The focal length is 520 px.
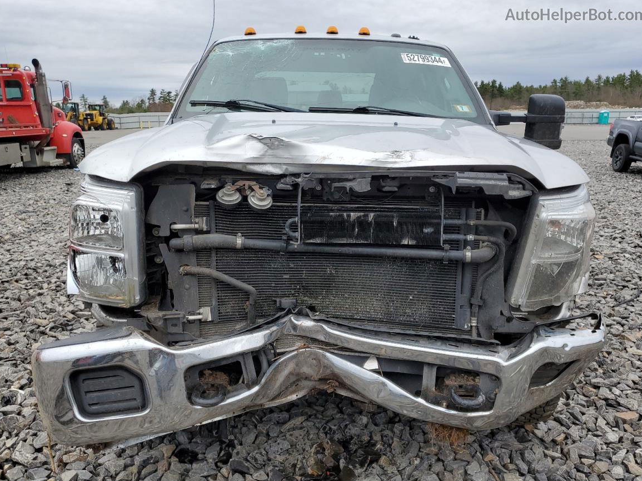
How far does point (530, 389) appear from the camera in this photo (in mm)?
2065

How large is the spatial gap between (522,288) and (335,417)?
3.98 ft

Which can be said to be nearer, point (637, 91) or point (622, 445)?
point (622, 445)

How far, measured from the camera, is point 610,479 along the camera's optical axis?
230 cm

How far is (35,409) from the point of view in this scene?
9.06 feet

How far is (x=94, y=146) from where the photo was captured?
63.2 feet

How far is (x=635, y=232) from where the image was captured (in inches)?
261

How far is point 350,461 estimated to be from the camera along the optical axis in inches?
94.3

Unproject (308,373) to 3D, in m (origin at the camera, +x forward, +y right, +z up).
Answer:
(2.01, -0.05, -0.52)

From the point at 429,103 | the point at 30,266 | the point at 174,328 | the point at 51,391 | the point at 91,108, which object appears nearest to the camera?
the point at 51,391

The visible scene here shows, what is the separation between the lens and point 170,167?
6.97ft

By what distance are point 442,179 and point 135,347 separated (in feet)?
4.22

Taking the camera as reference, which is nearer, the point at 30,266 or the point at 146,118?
the point at 30,266

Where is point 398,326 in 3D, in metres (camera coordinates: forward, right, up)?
(2.30, 0.35, -0.38)

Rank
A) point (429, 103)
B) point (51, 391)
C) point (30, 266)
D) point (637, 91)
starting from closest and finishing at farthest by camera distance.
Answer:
point (51, 391), point (429, 103), point (30, 266), point (637, 91)

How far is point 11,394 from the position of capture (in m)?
2.89

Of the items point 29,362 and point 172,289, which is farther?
point 29,362

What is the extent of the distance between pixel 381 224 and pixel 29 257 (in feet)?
15.4

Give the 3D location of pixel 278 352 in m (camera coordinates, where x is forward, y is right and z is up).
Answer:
(2.11, -0.17, -0.46)

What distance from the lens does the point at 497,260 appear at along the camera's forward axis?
7.10ft

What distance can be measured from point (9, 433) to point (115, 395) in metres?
1.11

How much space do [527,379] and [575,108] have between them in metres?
55.4

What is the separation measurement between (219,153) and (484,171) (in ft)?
3.47
